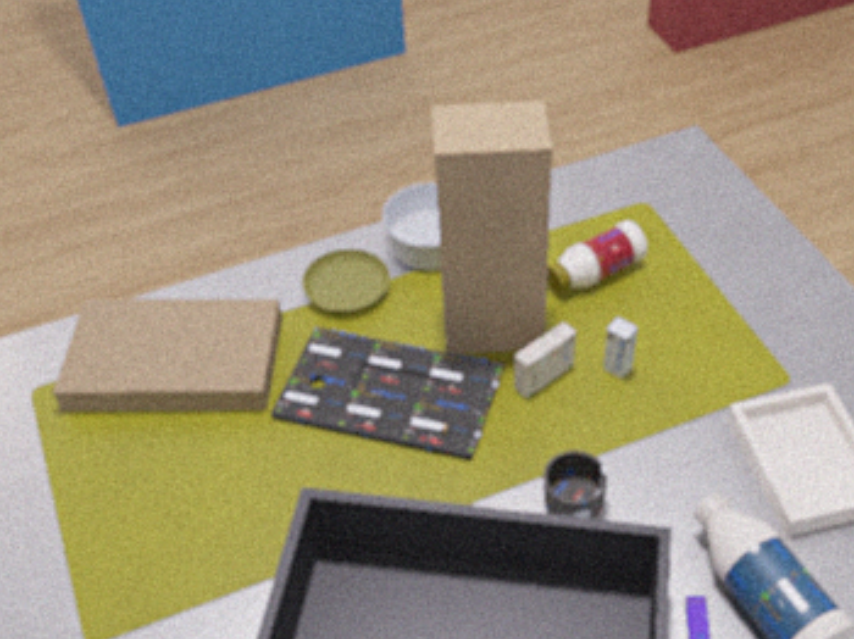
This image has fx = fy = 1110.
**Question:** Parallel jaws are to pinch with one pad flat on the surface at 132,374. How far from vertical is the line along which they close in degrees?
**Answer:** 0°

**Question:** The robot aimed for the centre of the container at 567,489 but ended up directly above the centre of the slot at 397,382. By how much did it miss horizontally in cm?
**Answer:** 20.3 cm

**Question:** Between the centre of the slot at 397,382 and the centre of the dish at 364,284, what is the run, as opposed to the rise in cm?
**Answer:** 14.7 cm

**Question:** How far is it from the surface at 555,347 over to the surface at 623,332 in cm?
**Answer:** 6.4 cm

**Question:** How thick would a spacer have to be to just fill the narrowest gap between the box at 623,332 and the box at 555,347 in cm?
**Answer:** 2.9 cm

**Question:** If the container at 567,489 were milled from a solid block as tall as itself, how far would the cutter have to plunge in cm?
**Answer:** 3.2 cm

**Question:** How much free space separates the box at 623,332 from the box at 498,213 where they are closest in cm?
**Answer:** 6.2 cm

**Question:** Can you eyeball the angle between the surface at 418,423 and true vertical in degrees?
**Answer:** 90°

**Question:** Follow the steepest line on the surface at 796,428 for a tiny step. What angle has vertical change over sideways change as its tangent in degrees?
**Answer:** 0°

